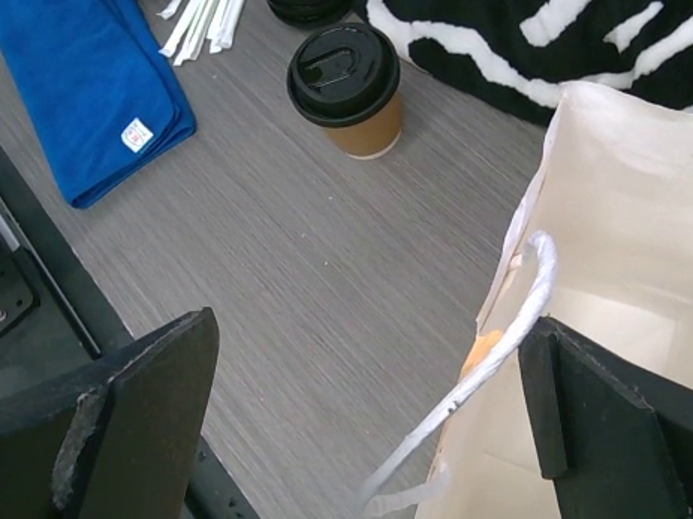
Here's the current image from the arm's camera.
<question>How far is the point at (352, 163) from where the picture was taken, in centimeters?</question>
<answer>52.9 centimeters</answer>
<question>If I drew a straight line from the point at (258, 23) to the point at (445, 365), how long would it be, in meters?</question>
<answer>0.395 meters</answer>
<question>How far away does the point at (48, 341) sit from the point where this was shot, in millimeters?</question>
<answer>554 millimeters</answer>
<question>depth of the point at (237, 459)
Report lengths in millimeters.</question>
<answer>478 millimeters</answer>
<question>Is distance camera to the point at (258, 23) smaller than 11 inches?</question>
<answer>nope</answer>
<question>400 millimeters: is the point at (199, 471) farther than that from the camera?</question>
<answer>yep</answer>
